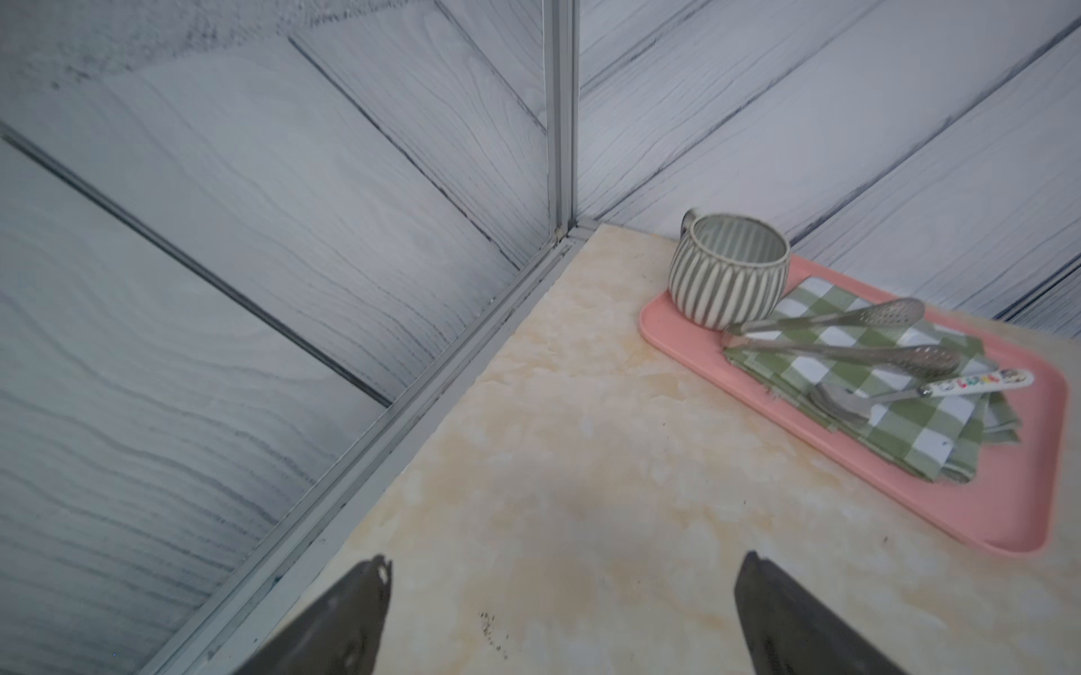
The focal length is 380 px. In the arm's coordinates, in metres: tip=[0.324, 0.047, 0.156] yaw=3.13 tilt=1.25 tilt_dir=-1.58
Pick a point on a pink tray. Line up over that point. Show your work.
Pink tray: pixel (996, 512)
Going straight down, the gripper lands at: (551, 668)
Error right in the picture ≈ 0.291 m
Error up in the picture ≈ 0.075 m
Picture right, in the arm's axes = (cos(yaw), sin(yaw)) = (cos(3.13), sin(3.13)) = (-1.000, 0.012)
Picture up, in the arm's axes = (-sin(yaw), cos(yaw)) = (-0.012, -1.000)
Move = error right * picture right + error up * picture up = 0.291 * (-1.000, 0.012) + 0.075 * (-0.012, -1.000) = (-0.292, -0.072) m
Target = tip + move = (0.324, 0.047) + (-0.292, -0.072) = (0.032, -0.025) m
Length of the move = sqrt((-0.292)^2 + (-0.072)^2) = 0.301 m
Lined up before moving (within 0.02 m)? 0.301 >= 0.02, so no
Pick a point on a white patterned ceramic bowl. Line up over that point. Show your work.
White patterned ceramic bowl: pixel (729, 263)
Going straight down, the gripper lands at: (551, 668)
Error right in the picture ≈ 0.144 m
Error up in the picture ≈ 0.238 m
Picture right, in the arm's axes = (cos(yaw), sin(yaw)) = (cos(3.13), sin(3.13)) = (-1.000, 0.012)
Picture up, in the arm's axes = (-sin(yaw), cos(yaw)) = (-0.012, -1.000)
Move = error right * picture right + error up * picture up = 0.144 * (-1.000, 0.012) + 0.238 * (-0.012, -1.000) = (-0.147, -0.236) m
Target = tip + move = (0.324, 0.047) + (-0.147, -0.236) = (0.177, -0.189) m
Length of the move = sqrt((-0.147)^2 + (-0.236)^2) = 0.278 m
Lined up before moving (within 0.02 m)? 0.278 >= 0.02, so no
